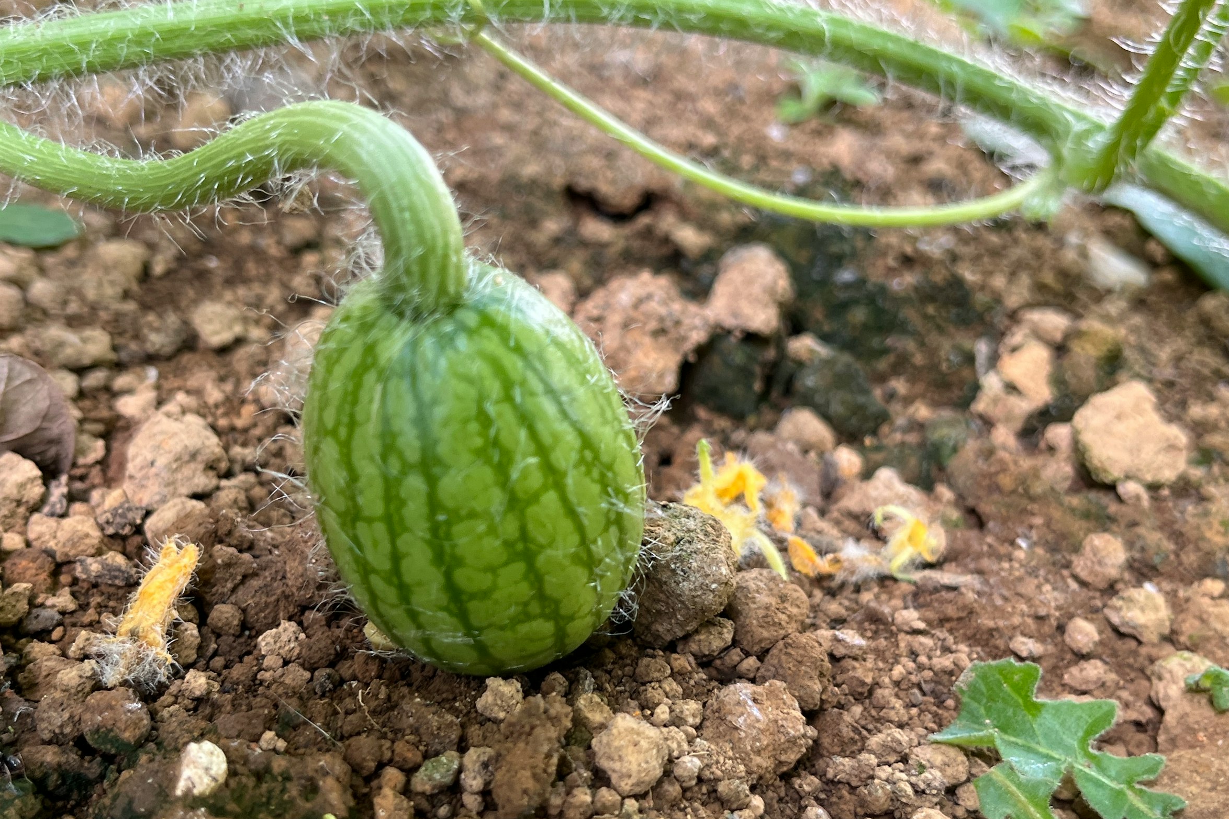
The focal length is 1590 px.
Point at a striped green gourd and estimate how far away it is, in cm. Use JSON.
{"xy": [465, 439], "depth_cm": 14.6}
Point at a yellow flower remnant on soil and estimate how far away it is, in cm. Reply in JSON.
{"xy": [778, 520], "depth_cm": 19.2}
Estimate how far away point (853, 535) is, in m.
0.194
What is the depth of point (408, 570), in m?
0.150
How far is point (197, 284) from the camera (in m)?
0.221
